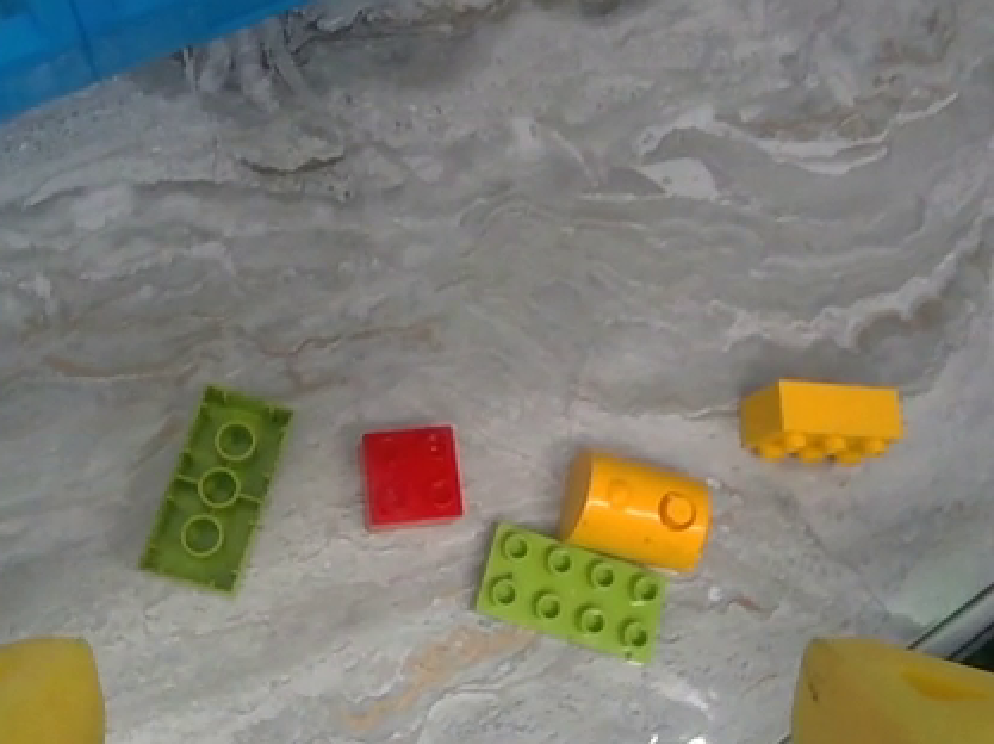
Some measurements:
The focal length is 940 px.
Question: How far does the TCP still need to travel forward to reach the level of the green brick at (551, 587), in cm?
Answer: 18.6

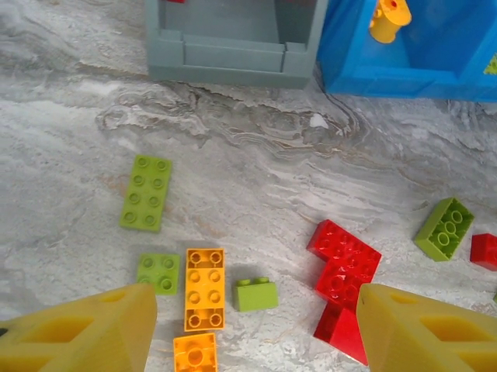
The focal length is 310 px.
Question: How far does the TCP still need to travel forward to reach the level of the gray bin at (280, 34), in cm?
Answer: 31.9

